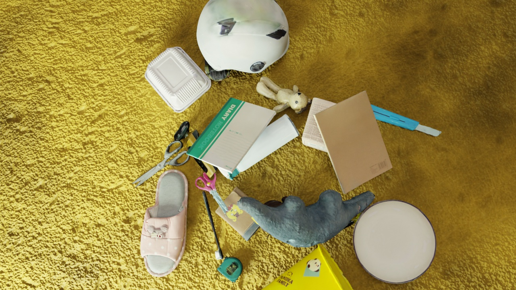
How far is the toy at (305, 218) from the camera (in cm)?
85.1
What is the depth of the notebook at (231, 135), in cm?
95.1
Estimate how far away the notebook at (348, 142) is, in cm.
90.1
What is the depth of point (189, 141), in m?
0.949
